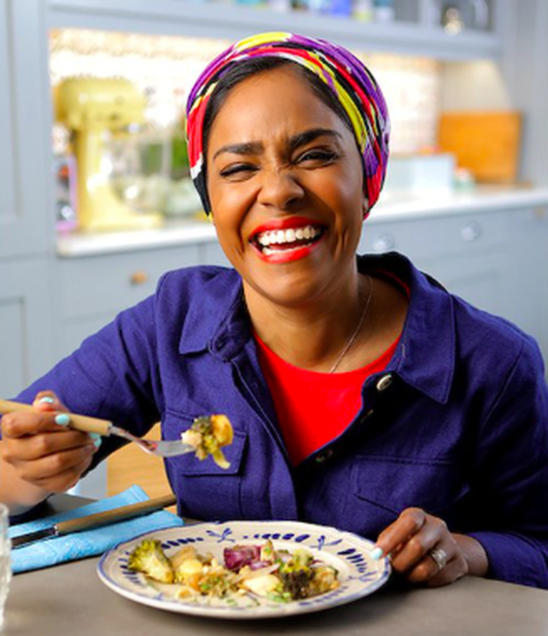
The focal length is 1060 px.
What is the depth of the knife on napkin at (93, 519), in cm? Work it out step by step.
Edges: (11, 541), (176, 500)
Actual size ≈ 19.7 cm
Size in the image = √((176 - 11)² + (541 - 500)²) = 170 px
Depth = focal length · actual size / size in the image = 1060 · 19.7 / 170 = 122.8 cm
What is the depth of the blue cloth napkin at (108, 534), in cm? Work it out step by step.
Edges: (10, 567), (175, 514)
Actual size ≈ 19.7 cm
Size in the image = √((175 - 10)² + (567 - 514)²) = 173 px
Depth = focal length · actual size / size in the image = 1060 · 19.7 / 173 = 120.7 cm
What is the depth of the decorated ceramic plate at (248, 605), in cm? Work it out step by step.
Edges: (97, 570), (391, 570)
Actual size ≈ 30.4 cm
Size in the image = 391 - 97 = 294 px
Depth = focal length · actual size / size in the image = 1060 · 30.4 / 294 = 109.6 cm
